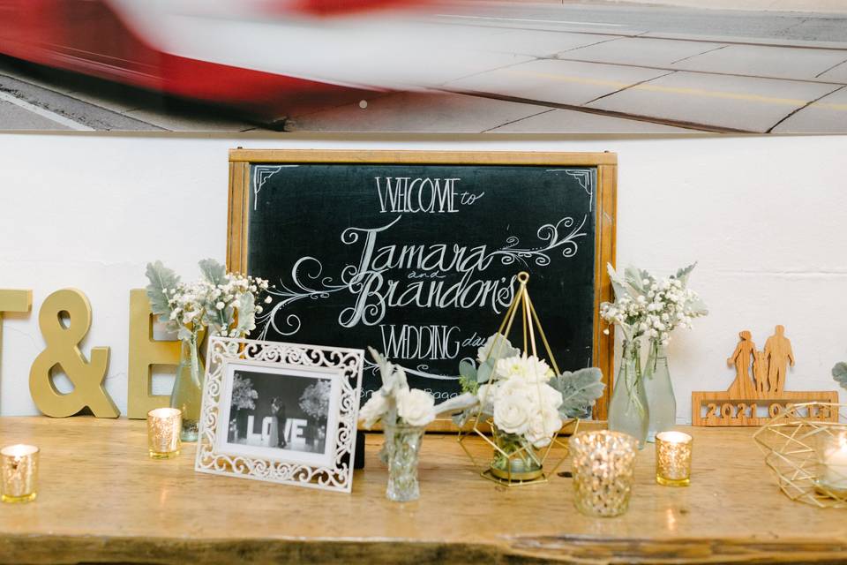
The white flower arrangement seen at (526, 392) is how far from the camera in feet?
3.3 ft
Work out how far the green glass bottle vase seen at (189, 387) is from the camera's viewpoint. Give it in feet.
3.9 ft
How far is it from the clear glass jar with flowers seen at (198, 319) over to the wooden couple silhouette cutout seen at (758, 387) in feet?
2.9 ft
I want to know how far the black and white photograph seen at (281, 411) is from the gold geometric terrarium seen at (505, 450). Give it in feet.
1.0 ft
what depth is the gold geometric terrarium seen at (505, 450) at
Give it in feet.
3.4 ft
